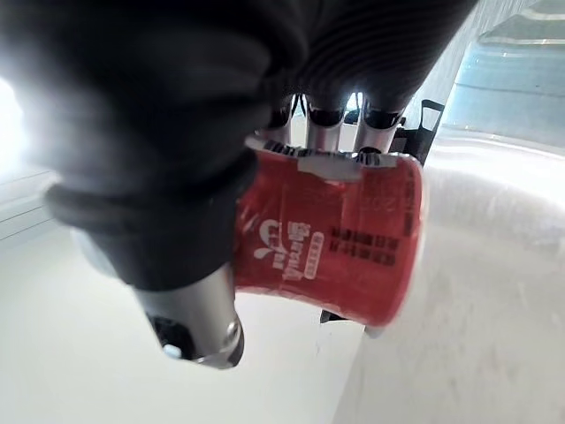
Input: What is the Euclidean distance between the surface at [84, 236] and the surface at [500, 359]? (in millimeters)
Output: I'd say 328 millimeters.
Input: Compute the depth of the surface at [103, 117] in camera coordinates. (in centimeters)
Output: 4.5 centimeters or so.
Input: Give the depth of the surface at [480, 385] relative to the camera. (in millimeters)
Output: It's about 234 millimeters away.
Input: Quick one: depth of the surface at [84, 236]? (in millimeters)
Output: Depth: 59 millimeters.
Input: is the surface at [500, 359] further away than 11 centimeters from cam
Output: yes
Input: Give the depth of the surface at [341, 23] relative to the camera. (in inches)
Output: Roughly 2.5 inches.
